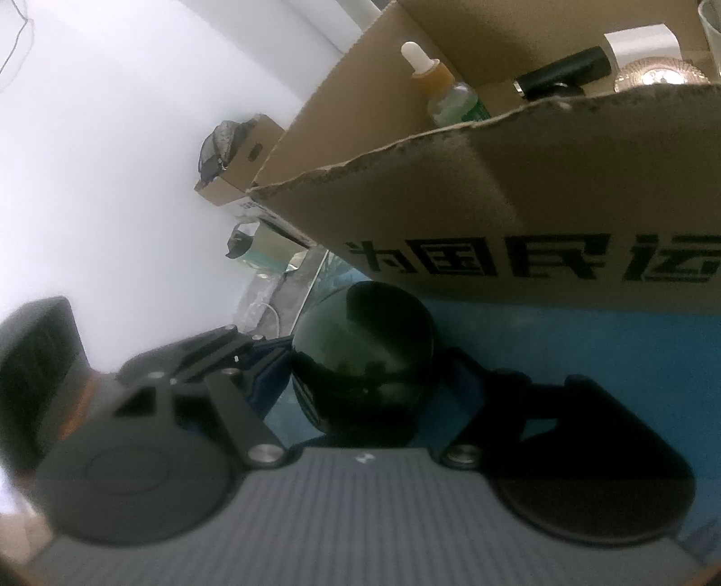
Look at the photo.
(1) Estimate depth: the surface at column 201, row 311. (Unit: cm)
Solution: 161.0 centimetres
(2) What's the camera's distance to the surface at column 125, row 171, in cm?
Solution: 122.3 centimetres
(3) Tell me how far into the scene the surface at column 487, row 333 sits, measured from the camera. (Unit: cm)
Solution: 16.2 centimetres
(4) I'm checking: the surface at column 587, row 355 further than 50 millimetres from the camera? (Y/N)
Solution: Y
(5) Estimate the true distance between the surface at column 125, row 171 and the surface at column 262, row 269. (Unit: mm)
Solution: 845 millimetres
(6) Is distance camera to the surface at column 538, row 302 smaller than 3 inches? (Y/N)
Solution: N
